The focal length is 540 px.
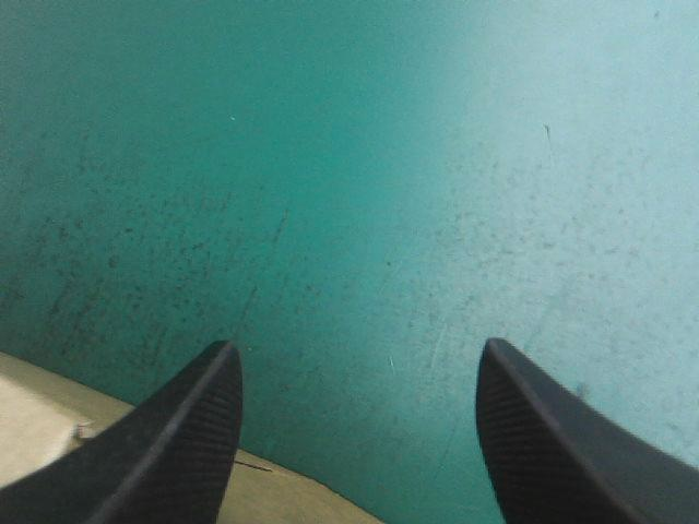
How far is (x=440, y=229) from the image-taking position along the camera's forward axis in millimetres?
315

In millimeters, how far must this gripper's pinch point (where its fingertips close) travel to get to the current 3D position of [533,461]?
44

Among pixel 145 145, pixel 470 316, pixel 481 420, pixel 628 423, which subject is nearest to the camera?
pixel 481 420

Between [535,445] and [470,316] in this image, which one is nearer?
[535,445]

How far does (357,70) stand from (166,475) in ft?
1.074

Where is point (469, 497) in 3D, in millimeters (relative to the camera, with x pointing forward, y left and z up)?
(268, -59, -128)

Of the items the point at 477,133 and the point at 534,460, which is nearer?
the point at 534,460

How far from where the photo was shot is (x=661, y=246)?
27.3 centimetres

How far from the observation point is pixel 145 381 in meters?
0.348

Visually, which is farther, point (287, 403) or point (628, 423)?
point (287, 403)

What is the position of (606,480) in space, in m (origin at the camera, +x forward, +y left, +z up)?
(0.068, -0.032, -0.031)

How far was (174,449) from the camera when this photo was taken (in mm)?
82

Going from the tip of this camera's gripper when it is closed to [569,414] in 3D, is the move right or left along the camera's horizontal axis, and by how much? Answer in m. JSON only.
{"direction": "right", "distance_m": 0.034}

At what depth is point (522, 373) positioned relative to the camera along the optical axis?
0.328 ft

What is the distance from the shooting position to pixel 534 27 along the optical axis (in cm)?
33.4

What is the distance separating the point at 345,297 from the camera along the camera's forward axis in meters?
0.321

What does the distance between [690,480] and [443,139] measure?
11.00 inches

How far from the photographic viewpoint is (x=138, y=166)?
0.408m

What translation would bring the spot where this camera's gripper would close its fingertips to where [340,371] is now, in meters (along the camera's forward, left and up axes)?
(0.186, 0.006, -0.045)

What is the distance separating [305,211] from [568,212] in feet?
0.516

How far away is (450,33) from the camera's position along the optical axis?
35.3 centimetres

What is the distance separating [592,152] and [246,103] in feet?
0.768

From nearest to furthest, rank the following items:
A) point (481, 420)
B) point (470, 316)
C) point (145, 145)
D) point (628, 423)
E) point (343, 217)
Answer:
1. point (481, 420)
2. point (628, 423)
3. point (470, 316)
4. point (343, 217)
5. point (145, 145)

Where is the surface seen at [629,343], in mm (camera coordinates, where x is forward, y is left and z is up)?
(265, -137, -52)

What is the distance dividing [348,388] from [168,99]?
263 mm

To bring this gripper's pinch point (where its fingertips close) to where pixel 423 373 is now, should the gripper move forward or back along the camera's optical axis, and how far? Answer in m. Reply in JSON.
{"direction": "forward", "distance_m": 0.170}

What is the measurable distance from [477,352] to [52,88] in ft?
1.361
